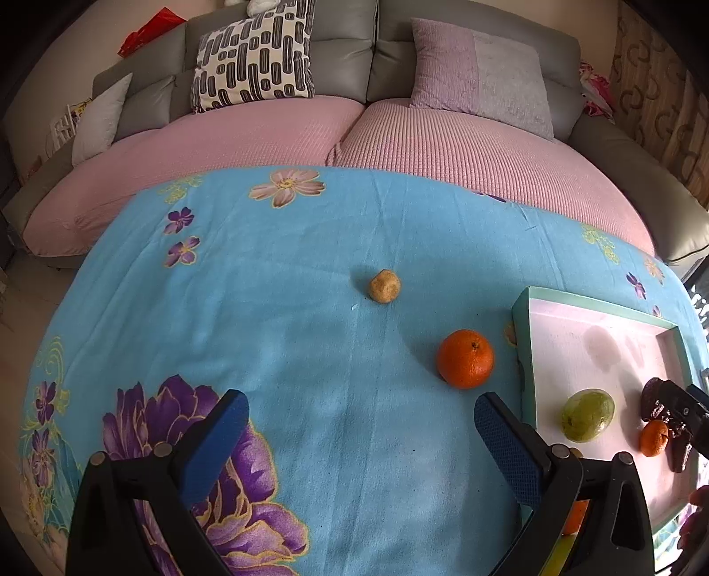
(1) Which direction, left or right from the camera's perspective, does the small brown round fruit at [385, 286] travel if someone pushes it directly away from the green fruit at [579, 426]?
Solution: left
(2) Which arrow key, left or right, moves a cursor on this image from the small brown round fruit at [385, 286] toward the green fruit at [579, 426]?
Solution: right
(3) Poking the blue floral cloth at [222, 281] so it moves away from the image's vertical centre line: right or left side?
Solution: right
